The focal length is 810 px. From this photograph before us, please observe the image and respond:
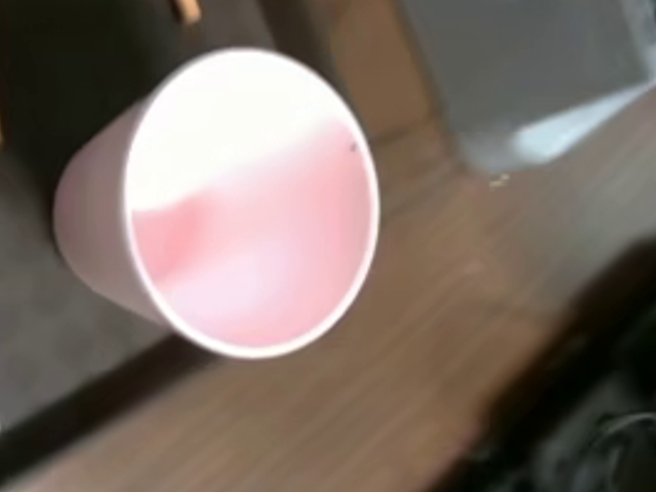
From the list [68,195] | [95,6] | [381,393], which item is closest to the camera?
[68,195]

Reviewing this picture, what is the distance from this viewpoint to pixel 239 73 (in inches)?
8.15

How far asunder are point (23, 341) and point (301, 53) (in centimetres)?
14.8

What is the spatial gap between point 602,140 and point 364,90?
6.44 inches

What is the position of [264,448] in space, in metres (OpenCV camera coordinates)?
(-0.024, 0.074, 0.304)

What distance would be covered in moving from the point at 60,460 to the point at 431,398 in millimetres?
168

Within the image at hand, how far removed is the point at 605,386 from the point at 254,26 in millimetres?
237

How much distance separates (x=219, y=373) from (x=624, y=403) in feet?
0.699

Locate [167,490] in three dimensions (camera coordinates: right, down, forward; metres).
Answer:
(-0.055, 0.083, 0.279)

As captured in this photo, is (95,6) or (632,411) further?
(632,411)

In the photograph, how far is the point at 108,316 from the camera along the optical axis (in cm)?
26.5

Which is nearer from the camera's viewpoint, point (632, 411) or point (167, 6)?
point (167, 6)

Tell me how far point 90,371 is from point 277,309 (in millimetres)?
73

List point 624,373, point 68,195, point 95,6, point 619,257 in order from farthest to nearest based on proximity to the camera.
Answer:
point 619,257
point 624,373
point 95,6
point 68,195

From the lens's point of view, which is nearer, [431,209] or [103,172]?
[103,172]

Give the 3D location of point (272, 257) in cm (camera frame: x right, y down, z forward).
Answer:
(-1.8, 0.3, 24.8)

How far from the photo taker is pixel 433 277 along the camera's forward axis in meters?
0.360

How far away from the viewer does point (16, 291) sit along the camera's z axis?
0.246 m

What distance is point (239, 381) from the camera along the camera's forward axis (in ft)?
0.976

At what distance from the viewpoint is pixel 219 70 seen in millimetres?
202

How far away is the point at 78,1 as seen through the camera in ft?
0.846

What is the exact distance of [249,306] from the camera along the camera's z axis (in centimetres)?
23.7

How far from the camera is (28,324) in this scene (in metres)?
0.248
